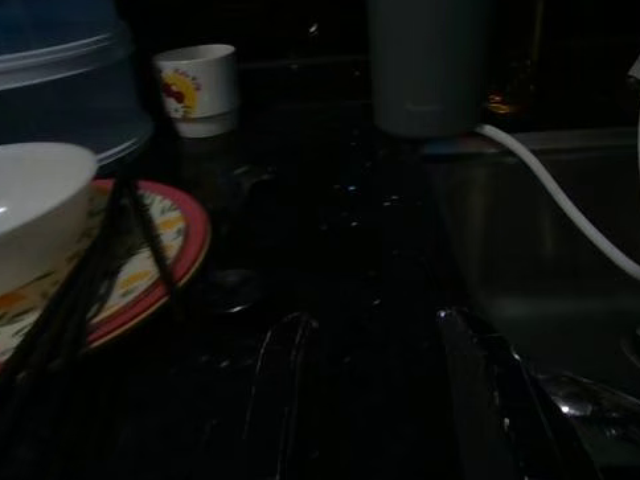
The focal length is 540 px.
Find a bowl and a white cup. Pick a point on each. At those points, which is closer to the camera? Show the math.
Bowl: at (3, 208), depth ≈ 34.0 cm
White cup: at (197, 76), depth ≈ 53.2 cm
Depths: 34.0 < 53.2
Closer to the camera: bowl
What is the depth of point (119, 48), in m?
0.497
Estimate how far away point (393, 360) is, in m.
0.259
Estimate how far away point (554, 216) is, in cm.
56.4
